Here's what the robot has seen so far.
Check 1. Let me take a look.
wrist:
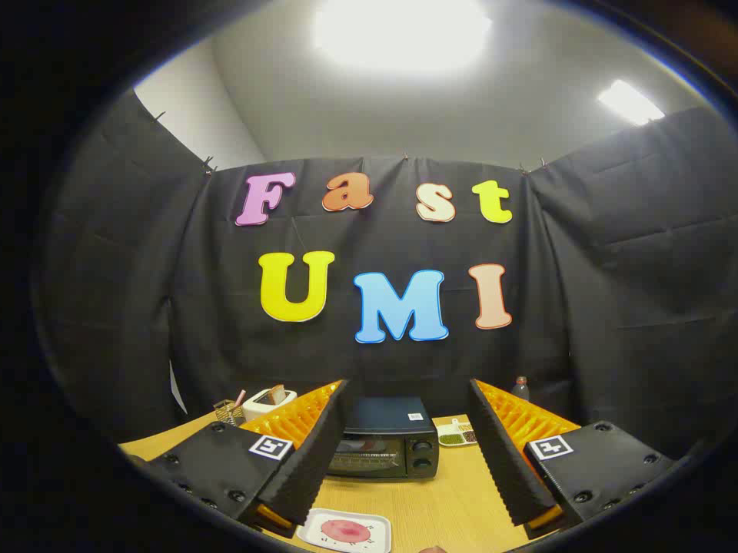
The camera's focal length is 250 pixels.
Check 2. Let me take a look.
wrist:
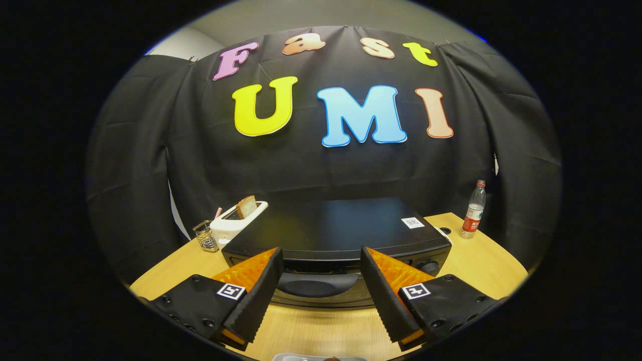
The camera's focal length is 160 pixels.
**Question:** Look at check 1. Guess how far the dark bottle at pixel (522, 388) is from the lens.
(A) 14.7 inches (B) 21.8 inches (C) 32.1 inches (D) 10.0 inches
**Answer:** (B) 21.8 inches

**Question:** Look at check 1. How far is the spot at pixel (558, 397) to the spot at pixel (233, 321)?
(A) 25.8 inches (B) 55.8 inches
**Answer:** (B) 55.8 inches

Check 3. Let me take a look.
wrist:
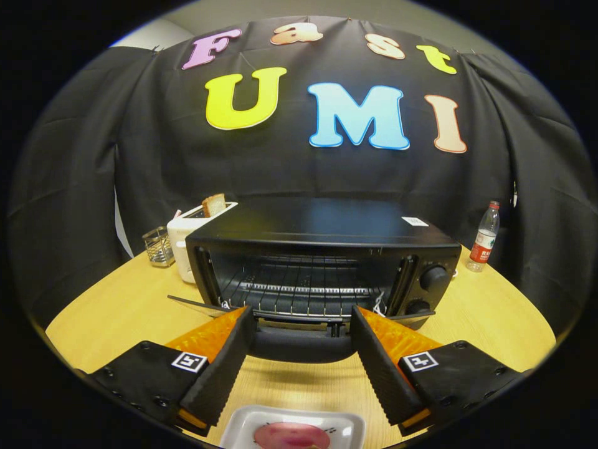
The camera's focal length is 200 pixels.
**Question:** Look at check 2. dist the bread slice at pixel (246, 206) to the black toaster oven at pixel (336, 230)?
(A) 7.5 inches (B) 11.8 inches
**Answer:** (B) 11.8 inches

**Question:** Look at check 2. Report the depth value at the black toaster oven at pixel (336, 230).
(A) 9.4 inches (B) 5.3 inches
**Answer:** (A) 9.4 inches

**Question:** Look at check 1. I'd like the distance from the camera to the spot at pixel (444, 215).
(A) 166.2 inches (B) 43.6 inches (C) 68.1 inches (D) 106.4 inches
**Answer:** (B) 43.6 inches

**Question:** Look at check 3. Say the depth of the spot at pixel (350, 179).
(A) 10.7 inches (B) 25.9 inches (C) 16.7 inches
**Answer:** (B) 25.9 inches

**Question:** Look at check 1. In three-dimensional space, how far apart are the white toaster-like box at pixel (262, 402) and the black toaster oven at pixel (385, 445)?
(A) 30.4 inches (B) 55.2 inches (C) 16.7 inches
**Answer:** (C) 16.7 inches

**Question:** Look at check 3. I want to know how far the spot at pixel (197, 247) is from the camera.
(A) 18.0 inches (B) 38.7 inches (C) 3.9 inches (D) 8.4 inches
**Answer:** (D) 8.4 inches

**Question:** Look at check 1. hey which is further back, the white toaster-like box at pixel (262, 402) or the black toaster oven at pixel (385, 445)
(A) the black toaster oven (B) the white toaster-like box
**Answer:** (B) the white toaster-like box

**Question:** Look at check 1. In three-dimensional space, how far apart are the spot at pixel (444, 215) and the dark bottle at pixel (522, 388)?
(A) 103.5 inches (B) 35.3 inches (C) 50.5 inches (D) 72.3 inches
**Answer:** (B) 35.3 inches

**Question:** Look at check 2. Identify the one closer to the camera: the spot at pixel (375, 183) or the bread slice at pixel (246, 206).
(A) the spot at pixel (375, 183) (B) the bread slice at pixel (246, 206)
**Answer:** (B) the bread slice at pixel (246, 206)

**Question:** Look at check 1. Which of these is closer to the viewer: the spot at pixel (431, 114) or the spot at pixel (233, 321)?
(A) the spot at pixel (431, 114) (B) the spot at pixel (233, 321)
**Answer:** (B) the spot at pixel (233, 321)

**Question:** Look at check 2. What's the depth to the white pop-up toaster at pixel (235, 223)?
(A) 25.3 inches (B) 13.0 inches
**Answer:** (B) 13.0 inches

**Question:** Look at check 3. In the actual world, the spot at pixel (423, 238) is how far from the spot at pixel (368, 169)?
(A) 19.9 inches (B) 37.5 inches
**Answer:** (A) 19.9 inches

